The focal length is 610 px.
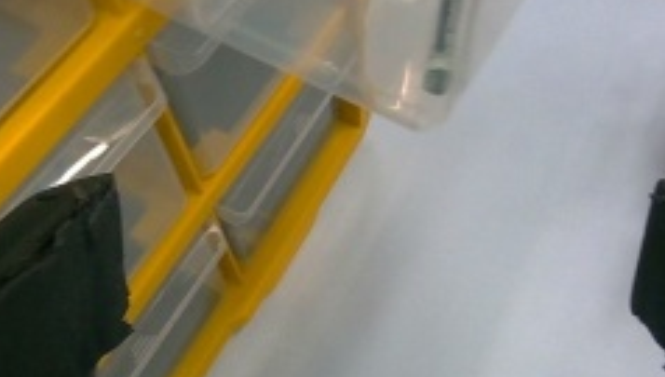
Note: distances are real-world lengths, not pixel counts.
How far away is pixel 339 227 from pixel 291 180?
0.159 feet

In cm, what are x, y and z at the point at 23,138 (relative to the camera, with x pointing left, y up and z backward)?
(7.7, 1.3, -14.9)

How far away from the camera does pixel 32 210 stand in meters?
0.082

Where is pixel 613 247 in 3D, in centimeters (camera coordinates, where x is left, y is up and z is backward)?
(-16.5, -3.5, -35.8)

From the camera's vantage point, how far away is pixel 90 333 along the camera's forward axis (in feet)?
0.271

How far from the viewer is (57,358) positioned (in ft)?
0.243

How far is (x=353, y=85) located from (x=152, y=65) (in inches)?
2.92

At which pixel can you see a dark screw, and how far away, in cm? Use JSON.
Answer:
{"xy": [451, 9], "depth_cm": 11.4}

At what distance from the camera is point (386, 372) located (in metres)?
0.326

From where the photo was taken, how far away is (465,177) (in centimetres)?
38.6

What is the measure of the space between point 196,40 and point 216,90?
0.134 feet

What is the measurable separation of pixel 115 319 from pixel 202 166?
153 mm

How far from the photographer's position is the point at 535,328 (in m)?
0.335

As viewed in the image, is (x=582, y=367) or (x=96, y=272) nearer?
(x=96, y=272)

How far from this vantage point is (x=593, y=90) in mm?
417

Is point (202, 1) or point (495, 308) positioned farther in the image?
point (495, 308)

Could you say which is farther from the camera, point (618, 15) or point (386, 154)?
point (618, 15)

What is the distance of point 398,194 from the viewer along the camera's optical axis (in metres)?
0.382
